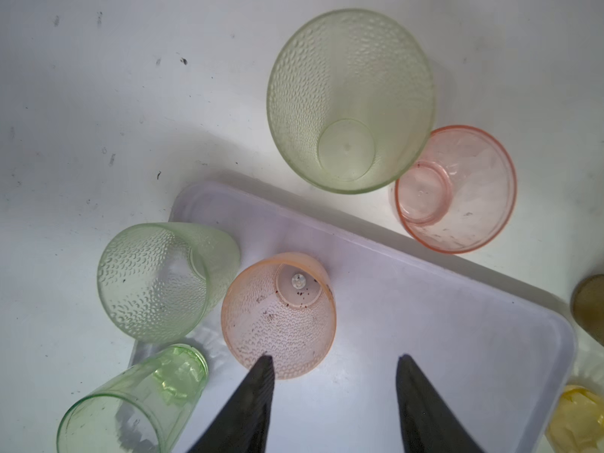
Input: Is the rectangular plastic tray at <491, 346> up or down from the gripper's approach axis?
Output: Go down.
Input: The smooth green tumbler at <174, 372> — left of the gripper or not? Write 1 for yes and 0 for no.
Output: 1
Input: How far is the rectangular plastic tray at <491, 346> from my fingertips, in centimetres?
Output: 21.3 centimetres from the fingertips.
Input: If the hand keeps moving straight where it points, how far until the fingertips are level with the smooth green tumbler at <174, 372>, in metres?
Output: It's 0.075 metres.
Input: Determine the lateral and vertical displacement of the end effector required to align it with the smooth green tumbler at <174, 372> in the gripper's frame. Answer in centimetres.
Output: You'd move 13.2 centimetres left and 11.0 centimetres down.
